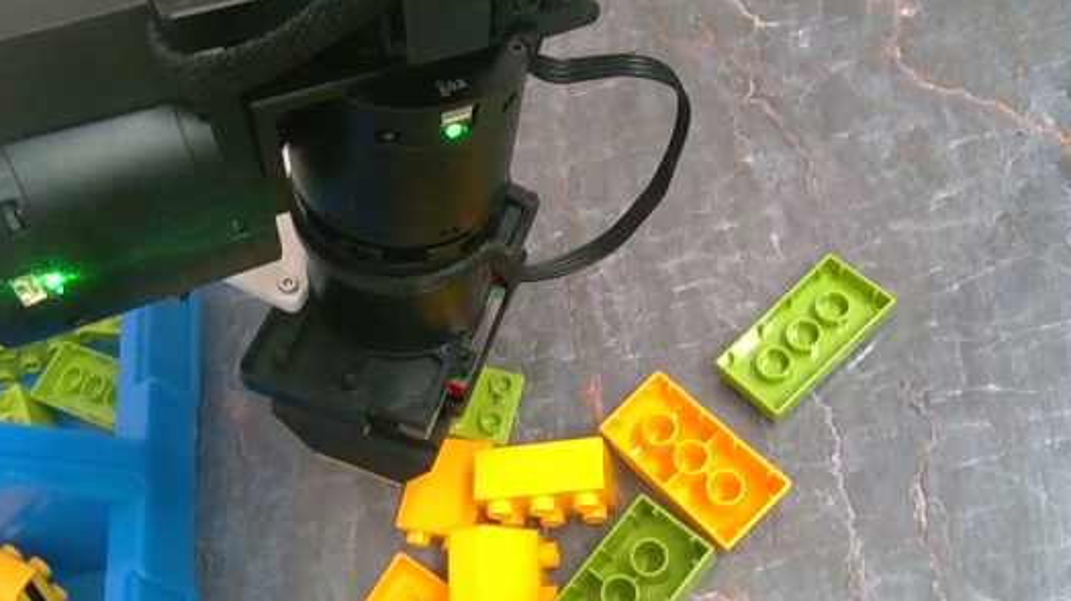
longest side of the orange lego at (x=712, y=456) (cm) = 6
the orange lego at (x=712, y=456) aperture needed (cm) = 3
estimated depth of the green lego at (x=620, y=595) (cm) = 28
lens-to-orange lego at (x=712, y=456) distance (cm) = 29
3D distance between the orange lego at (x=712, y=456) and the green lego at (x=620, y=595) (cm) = 6
